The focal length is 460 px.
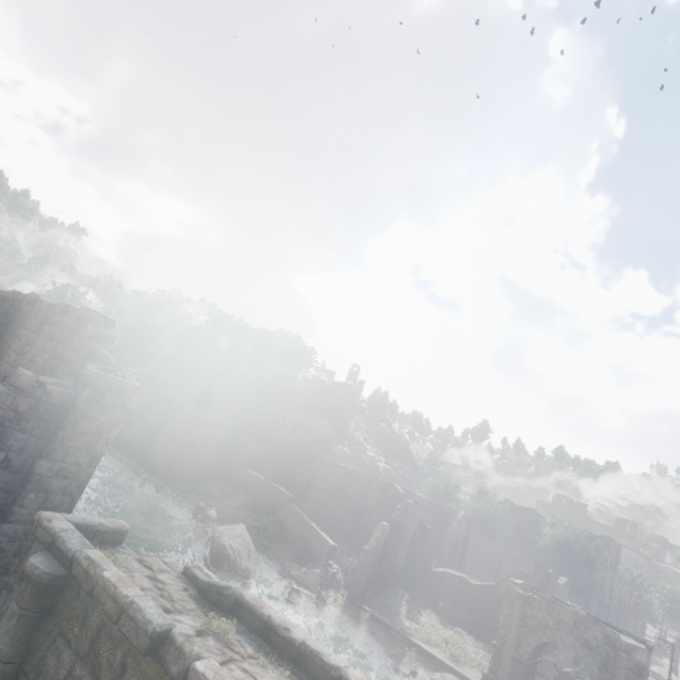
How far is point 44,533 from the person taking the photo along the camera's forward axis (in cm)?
767

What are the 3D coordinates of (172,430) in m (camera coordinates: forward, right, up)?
(49.09, -17.38, -9.25)

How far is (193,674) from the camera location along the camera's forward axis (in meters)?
5.36

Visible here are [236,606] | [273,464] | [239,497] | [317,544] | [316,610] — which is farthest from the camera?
[273,464]

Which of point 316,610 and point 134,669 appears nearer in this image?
point 134,669

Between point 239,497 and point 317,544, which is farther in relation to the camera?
point 239,497

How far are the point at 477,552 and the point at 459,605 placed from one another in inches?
1196

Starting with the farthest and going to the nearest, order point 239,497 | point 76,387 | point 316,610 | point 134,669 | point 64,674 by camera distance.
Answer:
point 239,497 → point 316,610 → point 76,387 → point 64,674 → point 134,669

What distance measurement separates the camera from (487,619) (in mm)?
41294

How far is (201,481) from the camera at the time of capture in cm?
4832

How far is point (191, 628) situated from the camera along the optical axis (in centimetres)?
697

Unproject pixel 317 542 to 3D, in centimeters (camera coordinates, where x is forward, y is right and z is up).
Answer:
(4062, -190, -1677)

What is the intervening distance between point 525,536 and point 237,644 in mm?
84330

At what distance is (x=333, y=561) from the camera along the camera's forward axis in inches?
1636

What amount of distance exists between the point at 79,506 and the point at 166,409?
619 inches

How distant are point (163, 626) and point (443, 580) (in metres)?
43.6

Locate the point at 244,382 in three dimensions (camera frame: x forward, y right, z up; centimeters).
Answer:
(5050, -1023, -448)

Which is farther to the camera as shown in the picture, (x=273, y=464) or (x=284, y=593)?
(x=273, y=464)

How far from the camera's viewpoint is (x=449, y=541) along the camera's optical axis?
1951 inches

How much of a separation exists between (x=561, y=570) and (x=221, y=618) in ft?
236

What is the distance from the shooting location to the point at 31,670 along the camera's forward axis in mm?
6708

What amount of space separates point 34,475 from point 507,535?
7951 cm

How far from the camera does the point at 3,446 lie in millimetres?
10615
